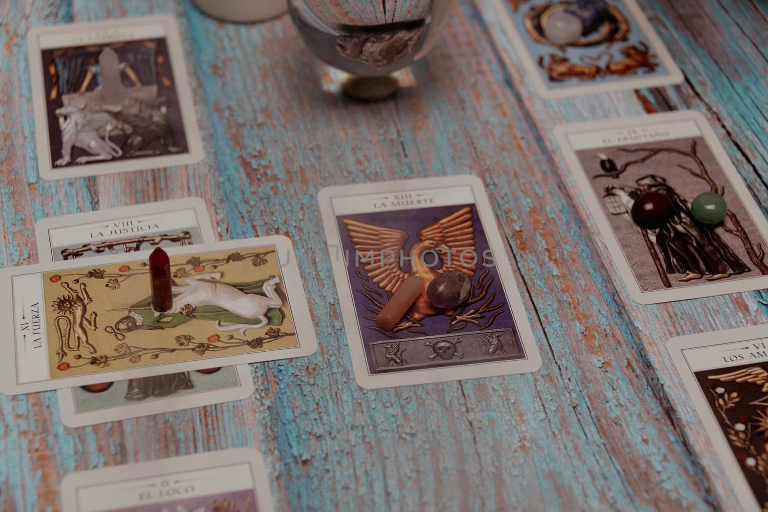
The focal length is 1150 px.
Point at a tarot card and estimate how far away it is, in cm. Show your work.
Location: (134, 241)
Endpoints: (118, 208), (157, 413)
Size in pixels = √((157 − 118)² + (413 − 208)²) = 209 px
True size ≈ 8.3 cm
Depth = focal length × true size ÷ size in pixels = 1150 × 8.3 ÷ 209 = 45.7 cm
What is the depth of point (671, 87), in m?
0.542
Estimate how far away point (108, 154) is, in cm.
49.3
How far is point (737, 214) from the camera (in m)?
0.492
